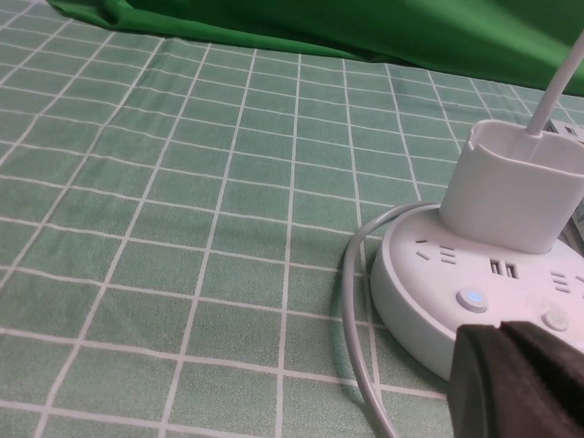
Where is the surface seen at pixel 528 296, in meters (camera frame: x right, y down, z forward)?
(0.127, 0.042, 0.296)

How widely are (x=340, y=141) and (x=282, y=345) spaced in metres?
0.235

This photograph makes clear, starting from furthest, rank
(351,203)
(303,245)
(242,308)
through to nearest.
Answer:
(351,203) > (303,245) > (242,308)

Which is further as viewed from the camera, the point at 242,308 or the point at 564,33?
the point at 564,33

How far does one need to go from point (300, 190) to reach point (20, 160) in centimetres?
19.8

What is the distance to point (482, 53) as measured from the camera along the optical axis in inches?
24.72

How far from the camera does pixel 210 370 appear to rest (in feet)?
0.891

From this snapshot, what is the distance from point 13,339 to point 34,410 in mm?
44

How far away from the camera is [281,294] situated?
1.050 ft

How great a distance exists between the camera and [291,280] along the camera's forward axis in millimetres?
330

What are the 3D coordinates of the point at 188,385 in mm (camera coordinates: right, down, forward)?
(-50, 80, 263)

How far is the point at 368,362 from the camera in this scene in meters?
0.291

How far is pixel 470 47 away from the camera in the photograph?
62.5 centimetres

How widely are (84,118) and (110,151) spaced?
0.171ft

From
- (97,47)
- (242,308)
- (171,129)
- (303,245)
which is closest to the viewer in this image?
(242,308)

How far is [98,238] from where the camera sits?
1.096 ft

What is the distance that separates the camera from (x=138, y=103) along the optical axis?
47.4cm

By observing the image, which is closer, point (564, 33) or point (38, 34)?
point (38, 34)

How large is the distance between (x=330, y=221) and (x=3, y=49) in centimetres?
36.0

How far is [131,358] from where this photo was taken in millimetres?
270

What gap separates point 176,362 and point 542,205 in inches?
8.47

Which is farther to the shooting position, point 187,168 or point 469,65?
point 469,65

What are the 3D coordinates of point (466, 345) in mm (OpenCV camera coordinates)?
(34, 25, 108)
